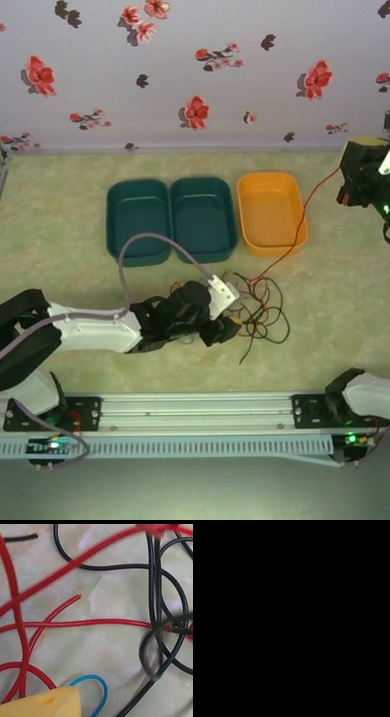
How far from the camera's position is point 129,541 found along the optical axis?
205 mm

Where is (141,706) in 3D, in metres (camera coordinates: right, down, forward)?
(0.026, 0.048, 0.161)

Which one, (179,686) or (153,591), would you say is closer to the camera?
(179,686)

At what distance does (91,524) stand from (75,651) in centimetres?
9.7

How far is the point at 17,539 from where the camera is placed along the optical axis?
0.678 feet

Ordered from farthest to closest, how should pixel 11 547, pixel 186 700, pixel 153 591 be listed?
pixel 11 547
pixel 153 591
pixel 186 700

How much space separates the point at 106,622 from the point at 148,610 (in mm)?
29

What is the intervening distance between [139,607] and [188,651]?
4.2 centimetres

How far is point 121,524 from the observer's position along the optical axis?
0.692ft

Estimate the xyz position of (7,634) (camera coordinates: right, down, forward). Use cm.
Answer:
(-5.2, 0.7, 18.1)

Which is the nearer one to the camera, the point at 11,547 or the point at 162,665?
the point at 162,665

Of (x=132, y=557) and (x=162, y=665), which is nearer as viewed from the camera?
(x=162, y=665)

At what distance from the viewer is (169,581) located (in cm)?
19.1

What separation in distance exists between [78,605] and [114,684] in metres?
0.055

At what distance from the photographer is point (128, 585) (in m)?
0.190

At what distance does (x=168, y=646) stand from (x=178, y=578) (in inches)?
2.01

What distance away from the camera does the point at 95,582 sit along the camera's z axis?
192mm

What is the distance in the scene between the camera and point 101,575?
0.194m

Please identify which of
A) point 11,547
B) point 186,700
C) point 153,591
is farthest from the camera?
point 11,547

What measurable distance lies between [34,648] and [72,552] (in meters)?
0.071

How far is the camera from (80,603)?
0.613 feet

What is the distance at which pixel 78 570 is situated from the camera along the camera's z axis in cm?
19.6

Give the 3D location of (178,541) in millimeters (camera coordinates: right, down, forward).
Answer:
(61, -59, 201)
